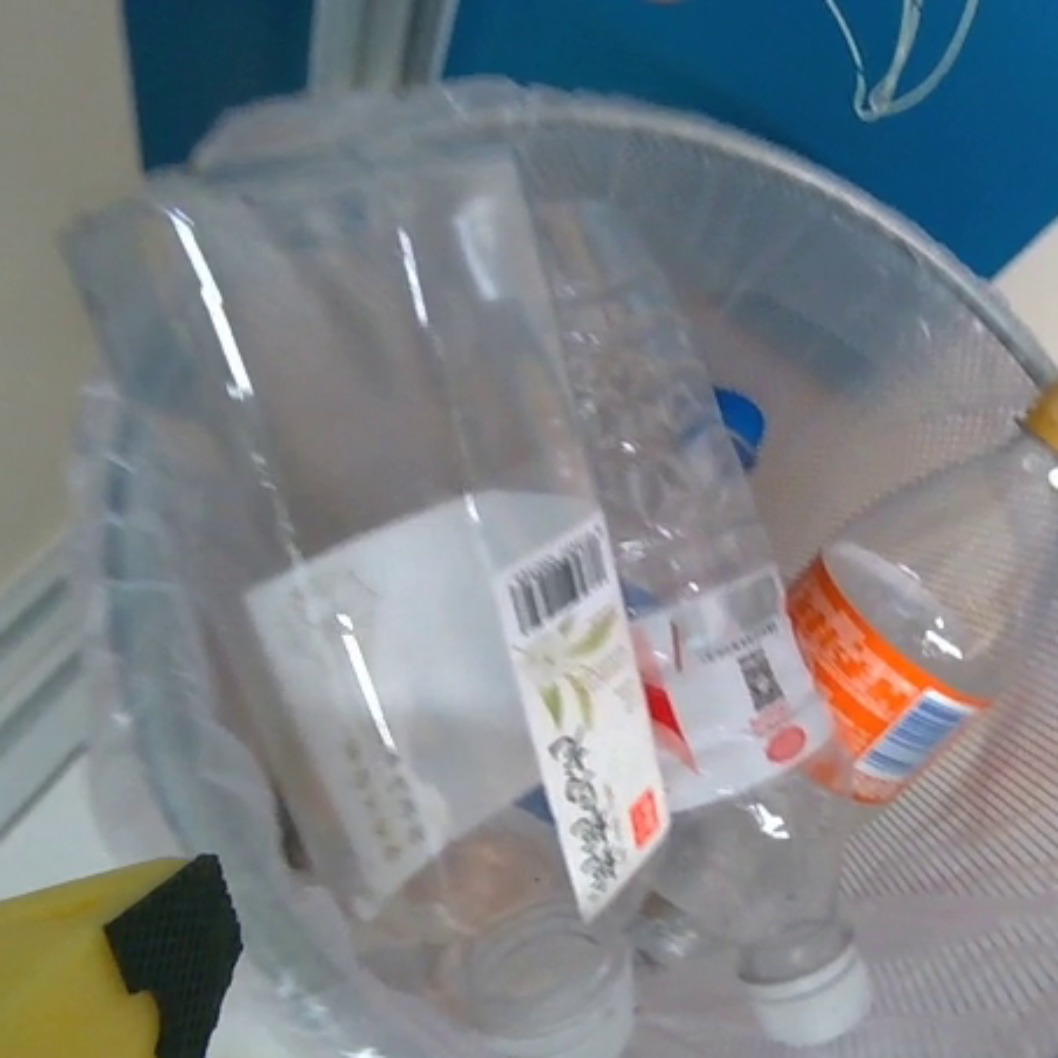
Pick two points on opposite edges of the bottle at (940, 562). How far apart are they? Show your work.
Real span ≈ 6.3 cm
Edge pixels: (880, 503), (1027, 649)
Span in pixels = √((1027 - 880)² + (649 - 503)²) = 207 px
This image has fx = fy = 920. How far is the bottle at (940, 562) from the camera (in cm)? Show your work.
Depth = focal length × real span / span in pixels = 920 × 6.3 / 207 = 28.0 cm
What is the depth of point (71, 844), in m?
0.365
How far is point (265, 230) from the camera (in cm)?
18.8
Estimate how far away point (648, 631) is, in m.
0.220
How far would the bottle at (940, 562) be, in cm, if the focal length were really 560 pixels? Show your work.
Depth = focal length × real span / span in pixels = 560 × 6.3 / 207 = 17.0 cm
